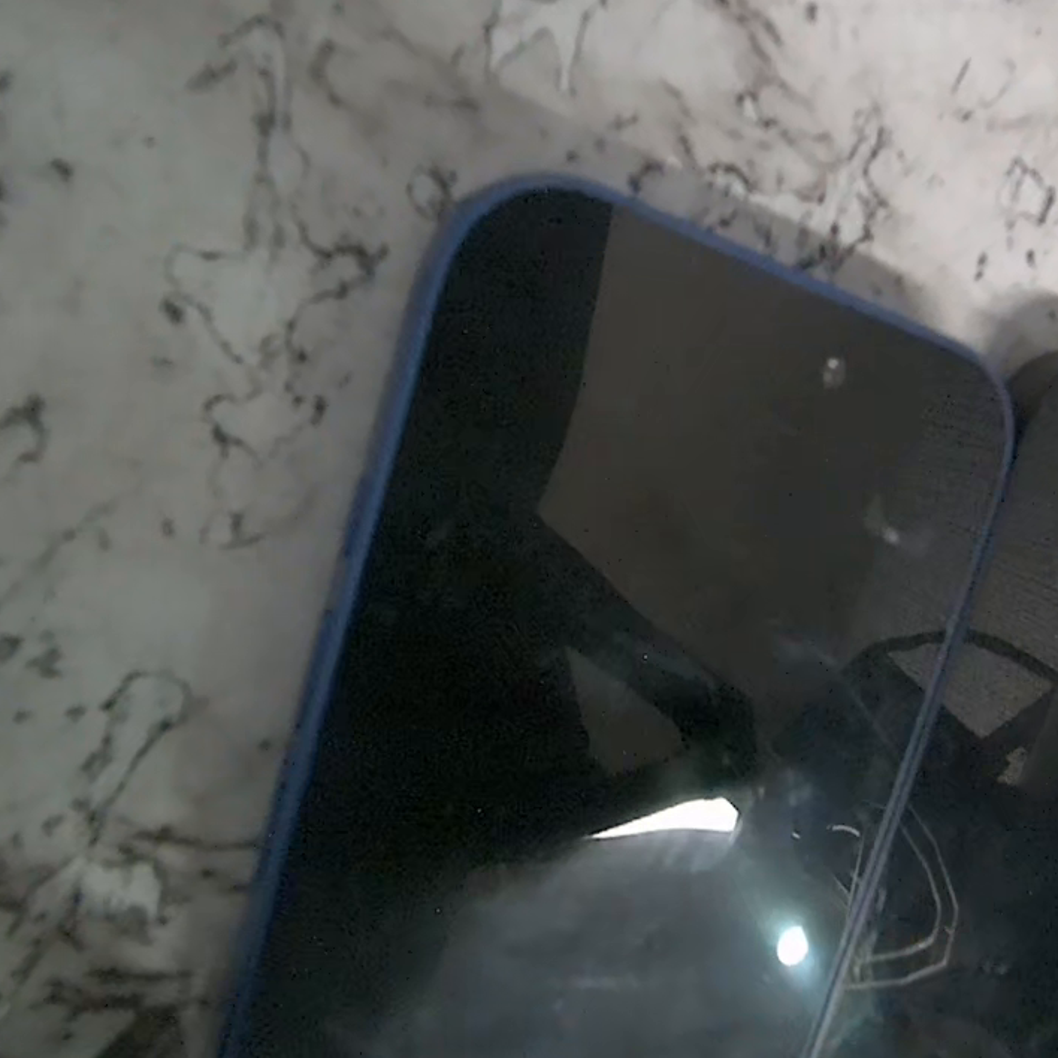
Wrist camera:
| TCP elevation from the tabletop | 2.5 centimeters. |
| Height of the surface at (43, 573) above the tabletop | 0.0 centimeters. |
